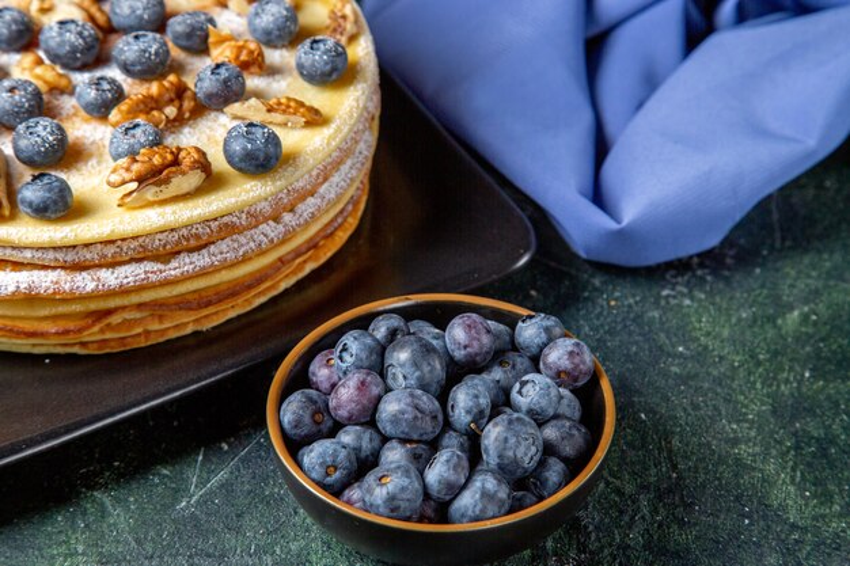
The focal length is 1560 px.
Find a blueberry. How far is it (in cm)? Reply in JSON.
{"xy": [512, 445], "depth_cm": 43.0}
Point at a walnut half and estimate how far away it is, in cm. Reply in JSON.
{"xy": [159, 174], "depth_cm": 48.3}
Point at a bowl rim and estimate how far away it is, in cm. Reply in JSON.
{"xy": [410, 524], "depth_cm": 41.8}
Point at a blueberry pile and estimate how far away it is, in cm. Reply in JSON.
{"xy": [443, 416], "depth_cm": 44.7}
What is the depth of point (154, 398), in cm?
48.6
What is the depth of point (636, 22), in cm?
62.3
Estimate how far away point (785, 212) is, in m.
0.63
